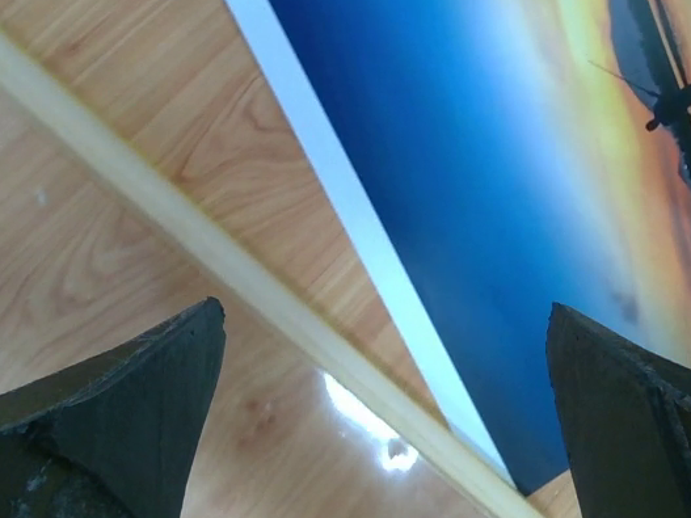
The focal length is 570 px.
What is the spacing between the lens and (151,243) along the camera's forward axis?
255 mm

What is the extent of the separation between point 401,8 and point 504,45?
51 millimetres

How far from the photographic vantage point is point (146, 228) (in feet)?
0.83

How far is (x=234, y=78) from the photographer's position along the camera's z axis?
25.4 cm

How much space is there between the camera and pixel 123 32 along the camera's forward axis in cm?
24.4

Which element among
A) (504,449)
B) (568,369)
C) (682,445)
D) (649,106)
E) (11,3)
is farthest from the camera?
(504,449)

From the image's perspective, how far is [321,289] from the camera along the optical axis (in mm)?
271

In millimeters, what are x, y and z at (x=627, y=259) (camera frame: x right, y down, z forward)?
(147, 0, 286)

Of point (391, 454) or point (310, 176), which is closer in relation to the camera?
point (310, 176)

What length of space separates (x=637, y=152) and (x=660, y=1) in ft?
0.24

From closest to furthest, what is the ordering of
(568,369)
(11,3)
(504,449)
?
(568,369)
(11,3)
(504,449)

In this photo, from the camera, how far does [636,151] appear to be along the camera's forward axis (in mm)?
274

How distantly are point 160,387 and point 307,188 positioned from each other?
0.542ft

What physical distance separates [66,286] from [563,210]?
233 mm

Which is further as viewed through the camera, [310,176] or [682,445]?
[310,176]

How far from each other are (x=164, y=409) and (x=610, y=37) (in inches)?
10.19

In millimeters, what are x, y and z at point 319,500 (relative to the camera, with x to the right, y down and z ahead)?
(-12, 119, 282)

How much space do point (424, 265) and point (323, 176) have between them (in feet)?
0.21

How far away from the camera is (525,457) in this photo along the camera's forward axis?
0.30 m

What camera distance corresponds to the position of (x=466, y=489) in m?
0.29

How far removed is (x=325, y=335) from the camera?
274mm

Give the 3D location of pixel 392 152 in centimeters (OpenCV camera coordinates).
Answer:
(2.3, -5.0, 26.6)

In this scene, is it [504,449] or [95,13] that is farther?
[504,449]
